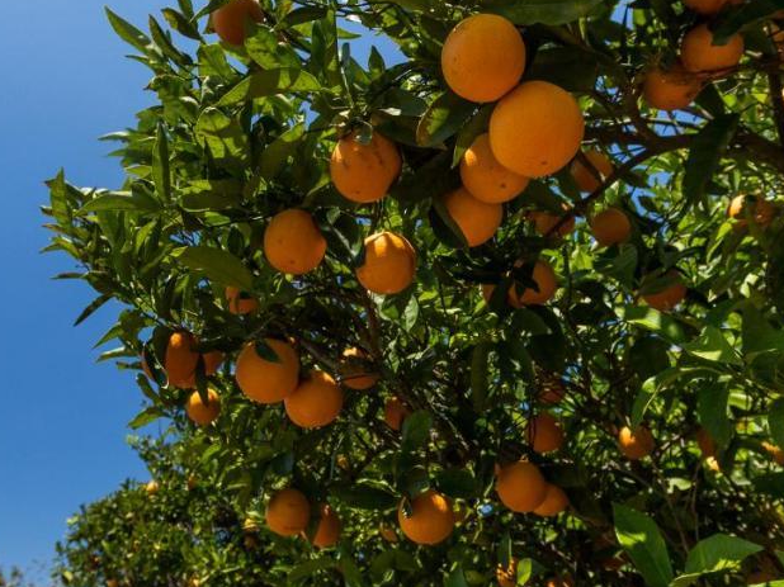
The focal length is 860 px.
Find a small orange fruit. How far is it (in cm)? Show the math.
Pixel: (535, 128)
Edges: (500, 162), (572, 94)
Size in pixels = sqrt((572 - 500)**2 + (162 - 94)**2) = 99 px
Real size ~ 6.5 cm
Depth = focal length * real size / size in pixels = 860 * 6.5 / 99 = 56.5 cm
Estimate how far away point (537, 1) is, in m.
0.576
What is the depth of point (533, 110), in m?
0.558
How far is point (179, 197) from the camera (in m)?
0.780
